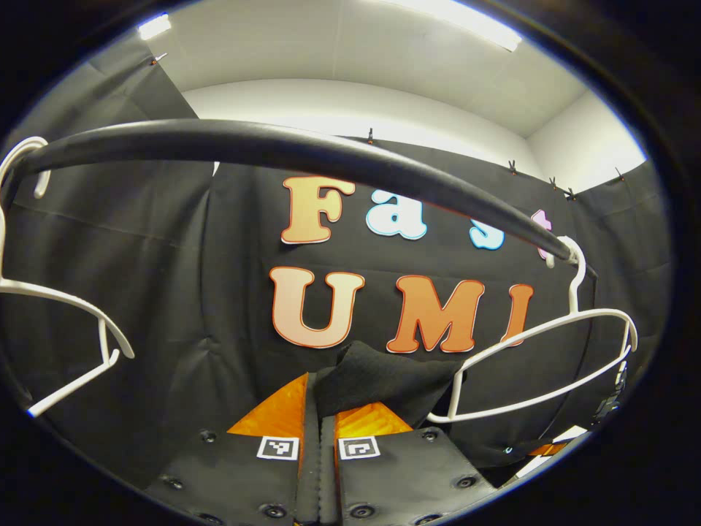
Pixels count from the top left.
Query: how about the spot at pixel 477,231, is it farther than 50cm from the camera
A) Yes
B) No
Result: A
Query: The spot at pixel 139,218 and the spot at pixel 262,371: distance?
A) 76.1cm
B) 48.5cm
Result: A
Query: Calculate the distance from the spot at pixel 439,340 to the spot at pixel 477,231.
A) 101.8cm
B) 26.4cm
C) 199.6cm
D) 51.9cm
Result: D
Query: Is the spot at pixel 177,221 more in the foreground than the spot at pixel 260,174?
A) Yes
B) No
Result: A
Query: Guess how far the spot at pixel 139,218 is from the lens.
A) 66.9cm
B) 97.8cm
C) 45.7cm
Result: C
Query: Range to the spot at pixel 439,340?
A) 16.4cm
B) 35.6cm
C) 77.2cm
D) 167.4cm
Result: C
